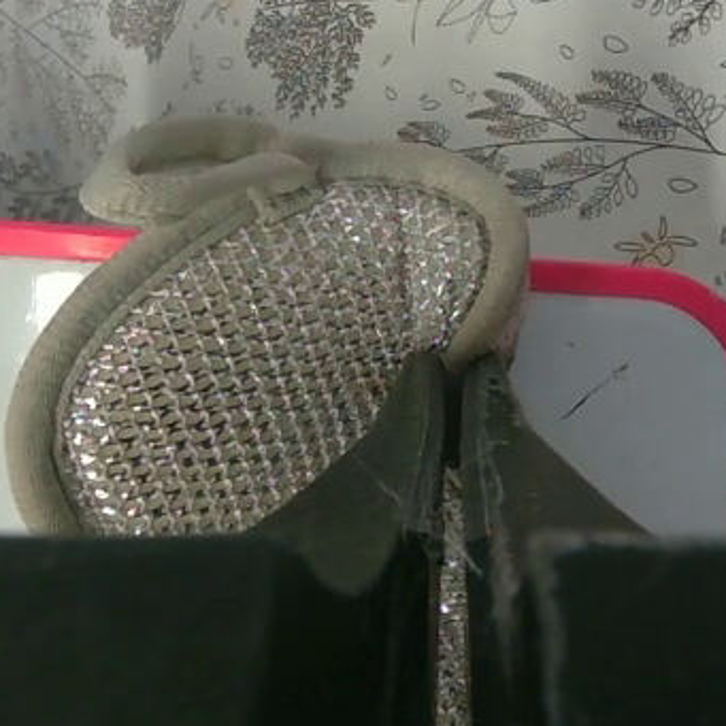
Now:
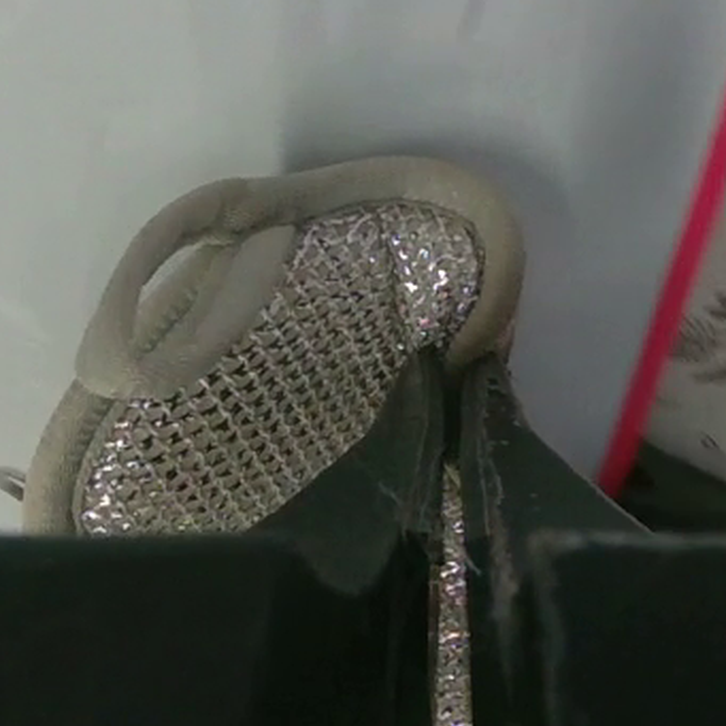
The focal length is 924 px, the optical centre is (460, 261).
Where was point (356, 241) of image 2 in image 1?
moved
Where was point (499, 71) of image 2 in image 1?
out of view
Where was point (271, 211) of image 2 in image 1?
moved
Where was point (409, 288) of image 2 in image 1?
moved
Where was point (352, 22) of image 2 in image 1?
out of view
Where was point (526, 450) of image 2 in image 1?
on the gripper
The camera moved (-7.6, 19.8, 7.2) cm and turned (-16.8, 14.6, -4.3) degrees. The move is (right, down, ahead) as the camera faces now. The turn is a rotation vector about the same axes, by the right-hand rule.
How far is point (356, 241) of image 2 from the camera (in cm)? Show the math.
Same point in image 1: it moved, so can't triangulate
Depth: about 15.0 cm
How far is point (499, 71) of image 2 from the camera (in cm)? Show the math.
Same point in image 1: out of view, so can't triangulate
Depth: about 19.5 cm
